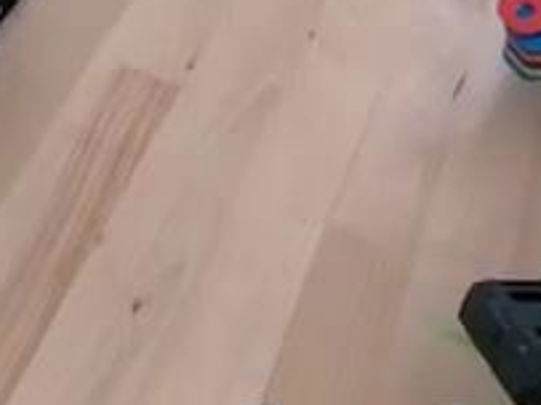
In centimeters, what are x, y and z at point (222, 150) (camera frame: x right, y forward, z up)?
(-2.4, 44.5, 2.5)

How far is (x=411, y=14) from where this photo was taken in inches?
21.07

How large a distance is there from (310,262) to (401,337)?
56 mm

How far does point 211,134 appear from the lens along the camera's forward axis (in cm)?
45.0

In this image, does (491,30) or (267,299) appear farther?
(491,30)

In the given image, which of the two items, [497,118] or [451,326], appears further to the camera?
[497,118]

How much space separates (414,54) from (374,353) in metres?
0.198

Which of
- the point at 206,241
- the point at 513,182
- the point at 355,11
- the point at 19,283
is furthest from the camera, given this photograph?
the point at 355,11

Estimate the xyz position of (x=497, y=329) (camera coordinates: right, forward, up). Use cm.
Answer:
(8.3, 31.3, -4.7)

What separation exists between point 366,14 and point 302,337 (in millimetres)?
221

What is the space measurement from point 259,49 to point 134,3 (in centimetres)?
7.3

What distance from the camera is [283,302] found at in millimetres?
403

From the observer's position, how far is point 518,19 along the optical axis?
0.474 metres

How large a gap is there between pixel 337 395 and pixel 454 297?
0.085m

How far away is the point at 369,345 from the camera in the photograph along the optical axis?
40.0cm

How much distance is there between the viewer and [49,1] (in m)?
0.477

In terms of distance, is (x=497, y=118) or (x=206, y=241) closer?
(x=206, y=241)

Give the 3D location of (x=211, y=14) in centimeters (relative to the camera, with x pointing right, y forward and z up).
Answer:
(-3.2, 49.8, 10.4)

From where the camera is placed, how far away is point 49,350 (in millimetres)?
365

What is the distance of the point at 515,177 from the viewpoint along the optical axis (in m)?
0.480

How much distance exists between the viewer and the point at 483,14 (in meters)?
0.551

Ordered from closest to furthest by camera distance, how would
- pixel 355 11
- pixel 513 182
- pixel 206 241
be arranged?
pixel 206 241
pixel 513 182
pixel 355 11

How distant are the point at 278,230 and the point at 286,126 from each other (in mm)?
66
